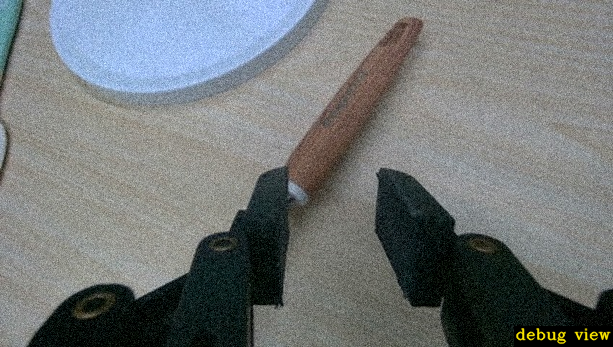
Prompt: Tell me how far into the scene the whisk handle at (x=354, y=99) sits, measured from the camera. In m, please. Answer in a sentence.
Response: The camera is separated from the whisk handle at (x=354, y=99) by 0.152m.

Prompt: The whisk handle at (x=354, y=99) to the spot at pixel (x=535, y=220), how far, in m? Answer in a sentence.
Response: The whisk handle at (x=354, y=99) and the spot at pixel (x=535, y=220) sit about 0.097m from each other.

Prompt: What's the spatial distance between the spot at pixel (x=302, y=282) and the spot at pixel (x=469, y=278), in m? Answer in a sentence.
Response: The Euclidean distance from the spot at pixel (x=302, y=282) to the spot at pixel (x=469, y=278) measures 0.095m.

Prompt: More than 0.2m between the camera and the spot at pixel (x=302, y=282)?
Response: no

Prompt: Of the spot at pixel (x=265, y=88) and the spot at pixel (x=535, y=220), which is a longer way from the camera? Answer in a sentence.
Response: Comparing the spot at pixel (x=535, y=220) and the spot at pixel (x=265, y=88), the more distant object is the spot at pixel (x=265, y=88).

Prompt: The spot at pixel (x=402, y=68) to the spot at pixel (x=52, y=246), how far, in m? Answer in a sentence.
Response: Between the spot at pixel (x=402, y=68) and the spot at pixel (x=52, y=246), the distance is 0.218m.

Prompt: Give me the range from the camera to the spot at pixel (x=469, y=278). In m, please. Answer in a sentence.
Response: Looking through the camera, the spot at pixel (x=469, y=278) is about 0.060m away.

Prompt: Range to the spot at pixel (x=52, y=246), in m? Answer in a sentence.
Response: The distance from the camera to the spot at pixel (x=52, y=246) is 0.172m.

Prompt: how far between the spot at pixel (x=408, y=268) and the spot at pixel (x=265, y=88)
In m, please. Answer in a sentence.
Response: In the real scene, the spot at pixel (x=408, y=268) and the spot at pixel (x=265, y=88) are separated by 0.142m, point to point.

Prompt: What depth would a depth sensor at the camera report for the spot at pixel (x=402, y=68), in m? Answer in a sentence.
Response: The depth of the spot at pixel (x=402, y=68) is 0.177m.

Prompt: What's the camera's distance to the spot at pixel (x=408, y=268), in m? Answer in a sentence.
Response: The camera sees the spot at pixel (x=408, y=268) at a depth of 0.076m.

